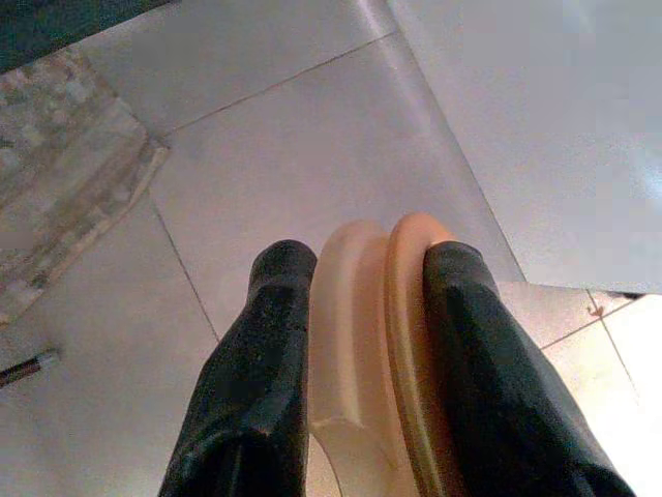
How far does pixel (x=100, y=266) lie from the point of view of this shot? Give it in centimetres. 67.2 cm.
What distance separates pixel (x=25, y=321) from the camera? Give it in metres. 0.665 m.
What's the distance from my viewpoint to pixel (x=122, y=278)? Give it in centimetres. 67.5 cm.
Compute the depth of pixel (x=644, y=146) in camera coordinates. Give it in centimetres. 35.3 cm.
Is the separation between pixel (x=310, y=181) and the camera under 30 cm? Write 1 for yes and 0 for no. 0
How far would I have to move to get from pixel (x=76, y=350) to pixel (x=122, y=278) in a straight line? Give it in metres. 0.137 m.
